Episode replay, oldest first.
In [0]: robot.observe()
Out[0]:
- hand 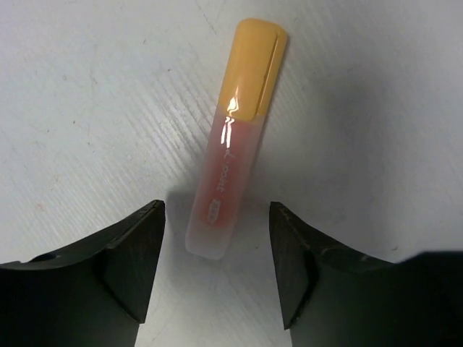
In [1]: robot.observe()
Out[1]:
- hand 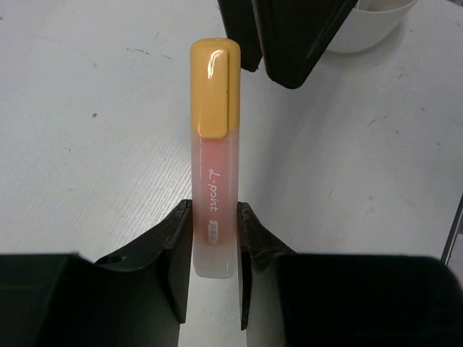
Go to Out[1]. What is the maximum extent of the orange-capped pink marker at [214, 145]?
11.7 centimetres

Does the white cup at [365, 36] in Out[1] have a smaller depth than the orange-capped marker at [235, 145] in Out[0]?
No

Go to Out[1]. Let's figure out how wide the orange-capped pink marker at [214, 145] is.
2.3 centimetres

